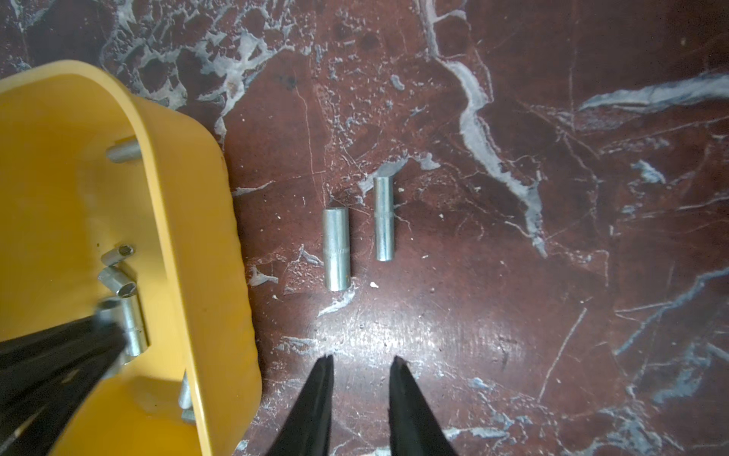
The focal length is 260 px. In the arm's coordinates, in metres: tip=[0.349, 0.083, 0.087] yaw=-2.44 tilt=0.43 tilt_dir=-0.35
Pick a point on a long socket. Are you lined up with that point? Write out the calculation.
Long socket: pixel (383, 182)
Going straight down, the gripper lands at: (385, 295)
Offset right in the image: about -0.001 m
Offset up in the image: about 0.068 m
Image right, in the arm's axes = (cos(yaw), sin(yaw)) = (cos(-2.44), sin(-2.44)) = (-0.764, -0.645)
Image up, in the arm's axes = (-sin(yaw), cos(yaw)) = (0.645, -0.764)
Move = offset right * image right + offset up * image up = -0.001 * (-0.764, -0.645) + 0.068 * (0.645, -0.764) = (0.045, -0.051) m
New position = tip + move = (0.349, 0.083) + (0.045, -0.051) = (0.394, 0.032) m
Length of the move = sqrt(0.045^2 + (-0.051)^2) = 0.068 m
Lined up (within 0.02 m)? 0.068 >= 0.02, so no
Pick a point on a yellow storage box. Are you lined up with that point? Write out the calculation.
Yellow storage box: pixel (82, 203)
Going straight down, the gripper lands at: (385, 295)
Offset right in the image: about -0.248 m
Offset up in the image: about 0.054 m
Image right, in the arm's axes = (cos(yaw), sin(yaw)) = (cos(-2.44), sin(-2.44)) = (-0.764, -0.645)
Image up, in the arm's axes = (-sin(yaw), cos(yaw)) = (0.645, -0.764)
Move = offset right * image right + offset up * image up = -0.248 * (-0.764, -0.645) + 0.054 * (0.645, -0.764) = (0.224, 0.119) m
New position = tip + move = (0.349, 0.083) + (0.224, 0.119) = (0.573, 0.202) m
Length of the move = sqrt(0.224^2 + 0.119^2) = 0.254 m
Lined up (within 0.02 m)? 0.254 >= 0.02, so no
